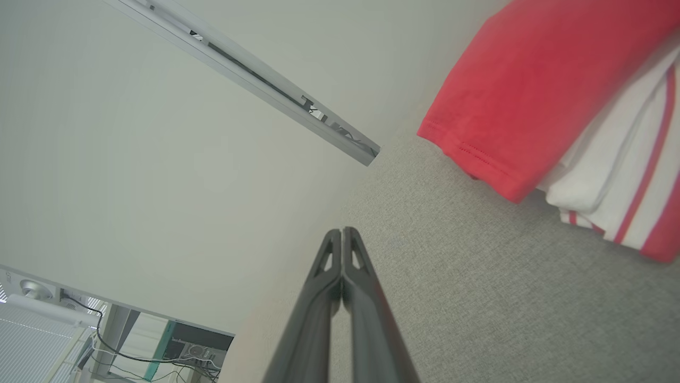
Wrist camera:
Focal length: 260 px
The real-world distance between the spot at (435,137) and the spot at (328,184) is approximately 0.58m.
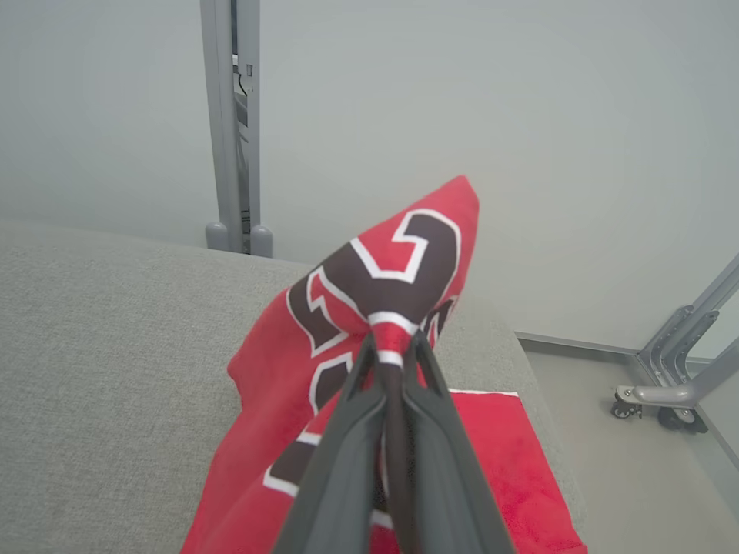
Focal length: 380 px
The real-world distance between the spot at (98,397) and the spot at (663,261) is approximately 0.97m.
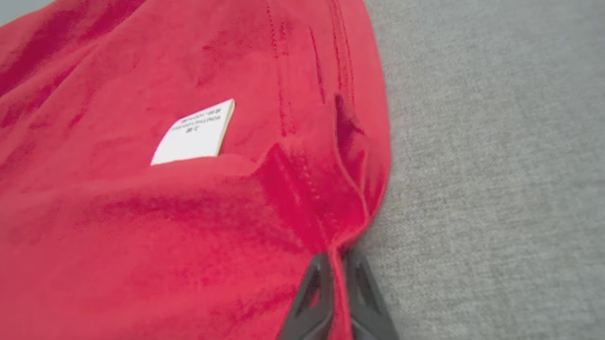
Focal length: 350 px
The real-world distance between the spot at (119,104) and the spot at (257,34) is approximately 0.07m.
